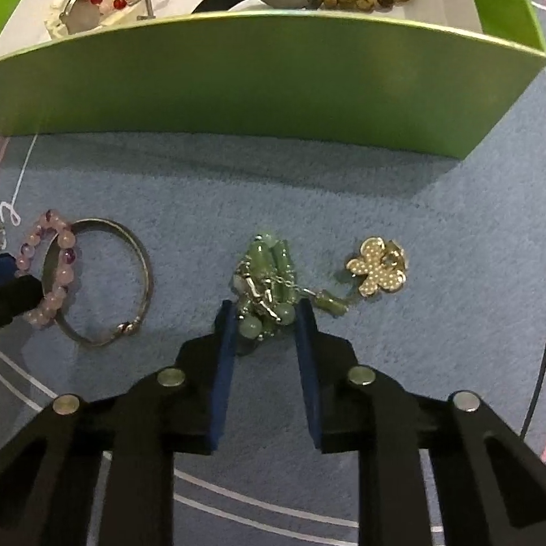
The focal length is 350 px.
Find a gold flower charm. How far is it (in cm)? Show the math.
Position in the image: (383, 263)
Edges: (371, 237), (380, 288)
Size in the image = √((380 - 371)² + (288 - 237)²) = 52 px
True size ≈ 1.8 cm
Depth = focal length × true size / size in the image = 350 × 1.8 / 52 = 12.1 cm
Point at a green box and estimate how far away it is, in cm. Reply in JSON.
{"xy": [345, 77], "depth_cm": 9.5}
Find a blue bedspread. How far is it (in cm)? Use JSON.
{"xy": [505, 240], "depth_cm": 12.1}
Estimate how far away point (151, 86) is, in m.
0.11
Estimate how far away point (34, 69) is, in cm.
10.2
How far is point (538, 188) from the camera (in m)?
0.12
